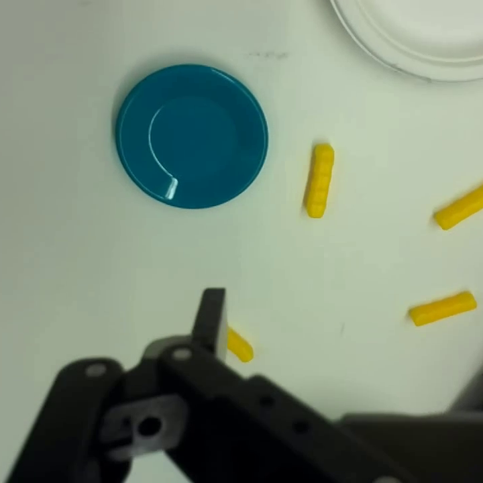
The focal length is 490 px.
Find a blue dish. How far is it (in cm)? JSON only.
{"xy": [192, 131], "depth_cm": 32.5}
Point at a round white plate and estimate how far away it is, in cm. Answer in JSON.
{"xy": [439, 39], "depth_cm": 30.6}
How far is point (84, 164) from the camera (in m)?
0.34
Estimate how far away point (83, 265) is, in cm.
37.9
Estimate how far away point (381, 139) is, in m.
0.34
